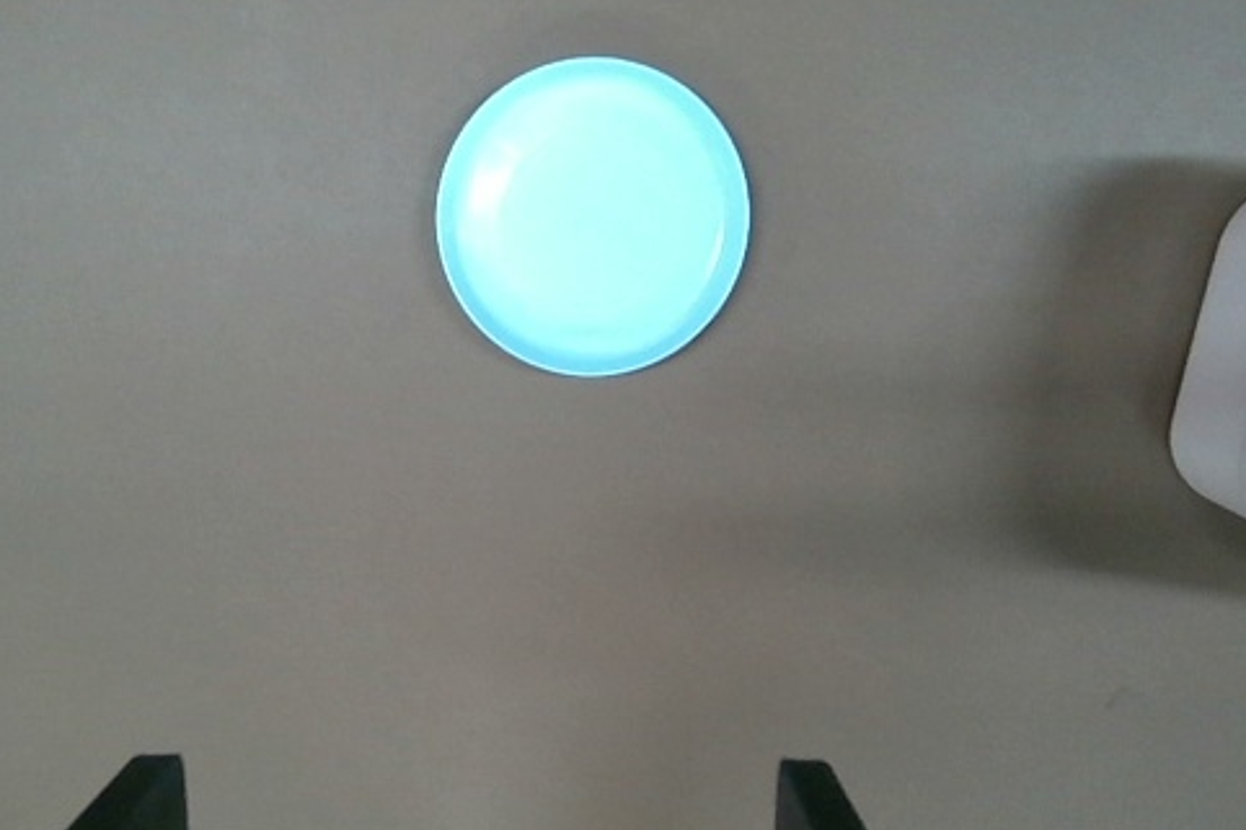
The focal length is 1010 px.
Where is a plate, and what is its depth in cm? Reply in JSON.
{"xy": [595, 182], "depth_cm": 59.8}
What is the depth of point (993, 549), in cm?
63.5
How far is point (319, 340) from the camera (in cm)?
63.2
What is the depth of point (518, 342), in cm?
61.5
